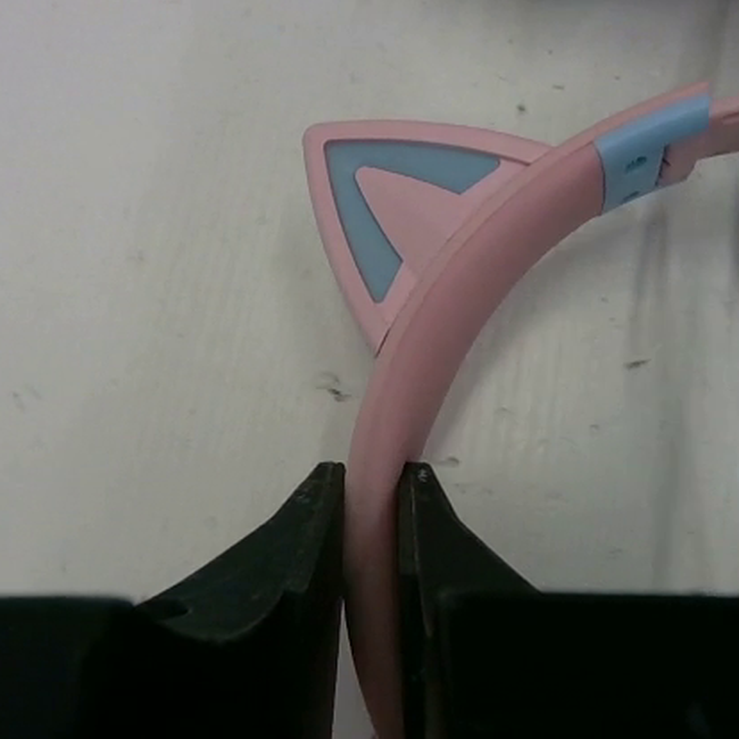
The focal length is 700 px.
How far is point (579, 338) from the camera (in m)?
0.160
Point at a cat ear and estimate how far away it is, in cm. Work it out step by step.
Pixel: (397, 186)
Endpoints: (316, 126), (448, 238)
Size in pixels = √((448 − 316)² + (238 − 126)²) = 173 px
Real size ≈ 3.7 cm
Depth = focal length × real size / size in pixels = 700 × 3.7 / 173 = 15.0 cm
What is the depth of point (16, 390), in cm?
17.7
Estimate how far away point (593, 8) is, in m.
0.172
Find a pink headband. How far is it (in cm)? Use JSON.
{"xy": [436, 216], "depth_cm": 14.5}
